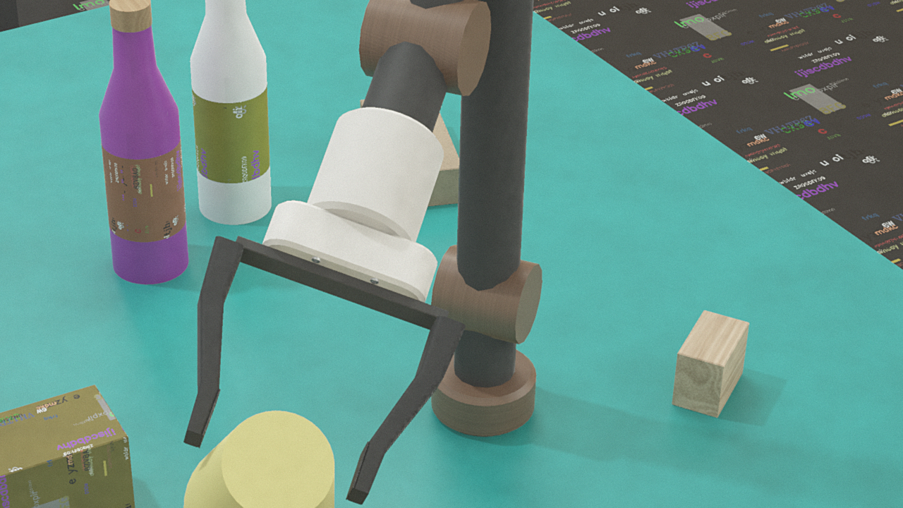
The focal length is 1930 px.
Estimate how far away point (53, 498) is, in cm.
124.3
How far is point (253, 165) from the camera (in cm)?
156.1
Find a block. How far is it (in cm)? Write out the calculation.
Position in the image: (710, 363)
Edges: (696, 411), (723, 315)
Span in pixels = sqrt((723 - 696)^2 + (411 - 315)^2) = 100 px
Real span ≈ 7.4 cm
Distance = focal length * real span / span in pixels = 1930 * 7.4 / 100 = 142.8 cm
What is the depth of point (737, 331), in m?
1.397
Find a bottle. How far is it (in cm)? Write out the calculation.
Position in the image: (142, 155)
Edges: (101, 144), (180, 138)
Span in pixels = sqrt((180 - 101)^2 + (144 - 138)^2) = 79 px
Real span ≈ 5.9 cm
Distance = focal length * real span / span in pixels = 1930 * 5.9 / 79 = 144.1 cm
